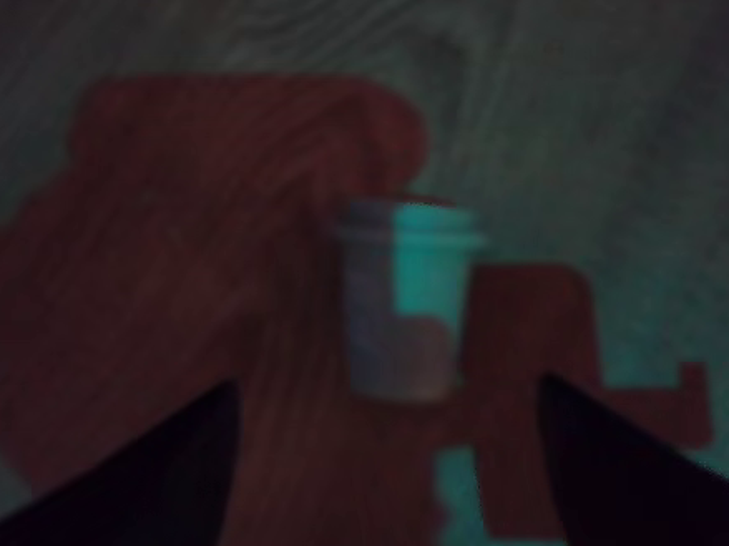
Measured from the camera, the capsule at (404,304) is 167 mm away.
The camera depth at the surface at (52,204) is 204 mm.
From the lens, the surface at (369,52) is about 199 mm away.
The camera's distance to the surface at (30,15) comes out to 209 mm.
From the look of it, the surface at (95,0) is 207 mm from the camera.
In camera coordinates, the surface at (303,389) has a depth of 193 mm.
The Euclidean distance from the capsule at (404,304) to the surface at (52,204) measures 104 mm.
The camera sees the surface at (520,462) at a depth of 186 mm.
